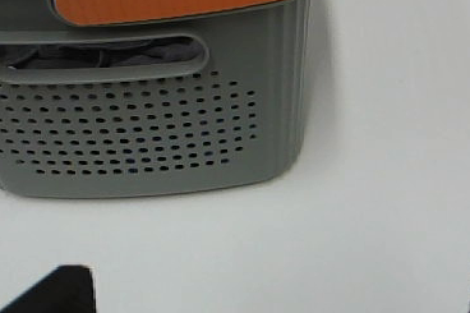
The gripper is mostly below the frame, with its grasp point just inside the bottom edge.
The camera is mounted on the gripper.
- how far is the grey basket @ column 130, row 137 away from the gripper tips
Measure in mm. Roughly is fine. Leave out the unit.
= 293
